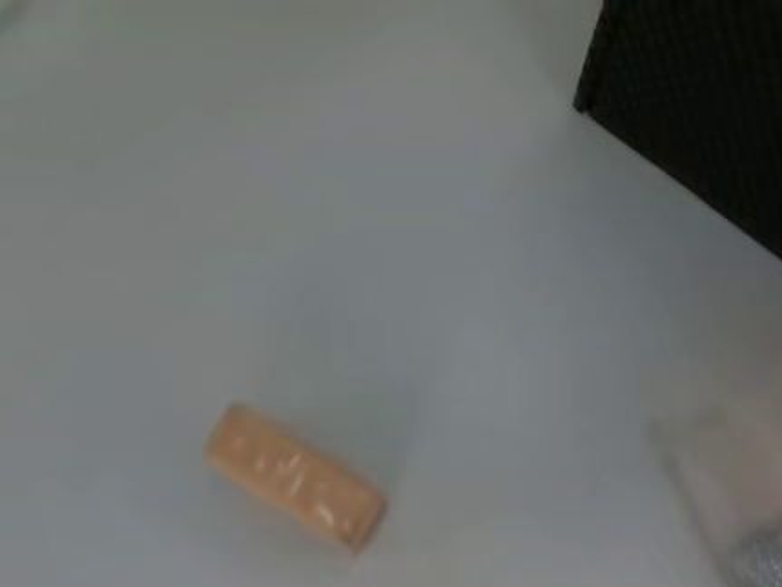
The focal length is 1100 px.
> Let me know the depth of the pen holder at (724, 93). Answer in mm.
Around 175 mm.
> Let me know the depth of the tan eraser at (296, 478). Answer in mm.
Around 194 mm.
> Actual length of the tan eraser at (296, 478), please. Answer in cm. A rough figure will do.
Around 3 cm.
